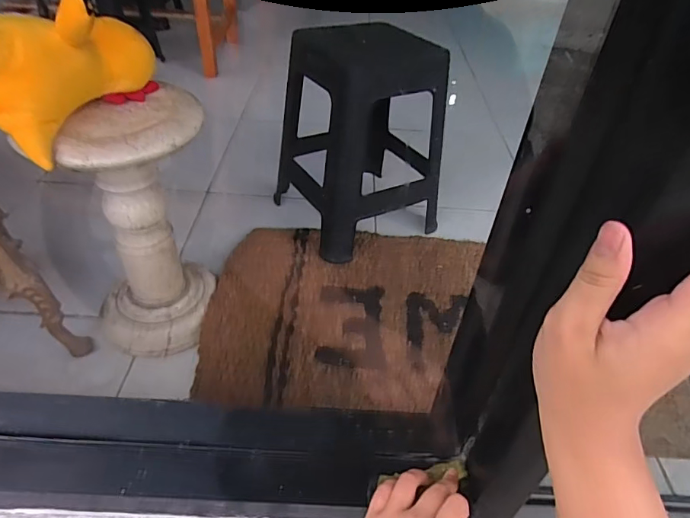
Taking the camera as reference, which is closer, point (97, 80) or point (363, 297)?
point (97, 80)

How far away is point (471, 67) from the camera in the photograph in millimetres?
1073

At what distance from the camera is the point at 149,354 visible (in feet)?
3.077

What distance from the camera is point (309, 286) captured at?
1107 mm

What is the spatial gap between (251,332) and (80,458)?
0.504m

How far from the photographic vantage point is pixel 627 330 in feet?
0.721

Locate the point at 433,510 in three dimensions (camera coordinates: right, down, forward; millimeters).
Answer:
(73, 208, 388)

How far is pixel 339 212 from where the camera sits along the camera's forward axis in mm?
1113

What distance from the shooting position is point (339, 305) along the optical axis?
41.88 inches

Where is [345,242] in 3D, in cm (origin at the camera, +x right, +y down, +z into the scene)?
(0.1, -4.0, 114.9)

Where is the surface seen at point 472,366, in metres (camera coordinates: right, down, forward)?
(0.117, 0.098, 0.429)

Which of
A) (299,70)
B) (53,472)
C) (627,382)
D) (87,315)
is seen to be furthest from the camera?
(299,70)

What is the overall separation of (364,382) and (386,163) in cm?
77.1

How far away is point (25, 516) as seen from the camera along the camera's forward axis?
0.444 meters

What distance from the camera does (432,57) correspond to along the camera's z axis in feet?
3.431

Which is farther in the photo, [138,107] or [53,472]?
[138,107]

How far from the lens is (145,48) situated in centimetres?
76.3

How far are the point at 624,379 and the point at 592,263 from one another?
5.6 cm

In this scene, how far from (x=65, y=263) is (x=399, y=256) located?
75.6 centimetres

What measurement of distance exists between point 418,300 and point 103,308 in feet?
2.275

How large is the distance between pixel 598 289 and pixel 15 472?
0.556 meters

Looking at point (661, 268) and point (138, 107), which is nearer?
point (661, 268)

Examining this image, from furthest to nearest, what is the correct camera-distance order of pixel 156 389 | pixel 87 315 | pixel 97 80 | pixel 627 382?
pixel 87 315
pixel 156 389
pixel 97 80
pixel 627 382
